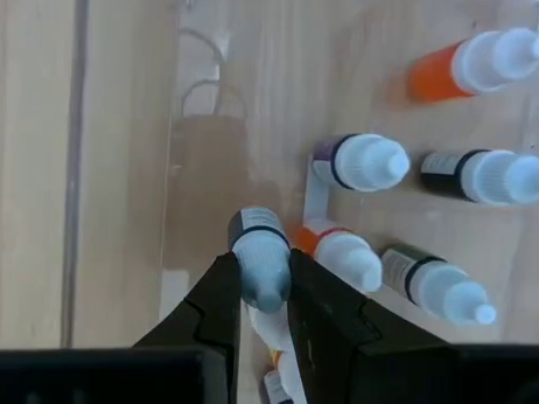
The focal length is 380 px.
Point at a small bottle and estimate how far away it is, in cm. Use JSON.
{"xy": [485, 176], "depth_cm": 11.1}
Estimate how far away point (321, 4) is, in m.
0.136
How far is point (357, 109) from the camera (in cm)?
14.1
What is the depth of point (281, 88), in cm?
13.9
